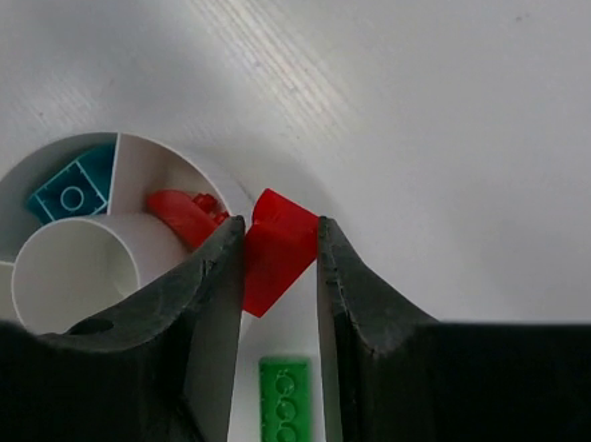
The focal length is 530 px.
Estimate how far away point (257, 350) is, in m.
0.343
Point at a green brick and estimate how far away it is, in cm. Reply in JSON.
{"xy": [284, 377], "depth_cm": 33.7}
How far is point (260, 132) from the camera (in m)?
0.350
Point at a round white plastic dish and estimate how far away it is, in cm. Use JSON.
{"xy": [147, 166], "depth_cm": 28.7}
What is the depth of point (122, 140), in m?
0.261
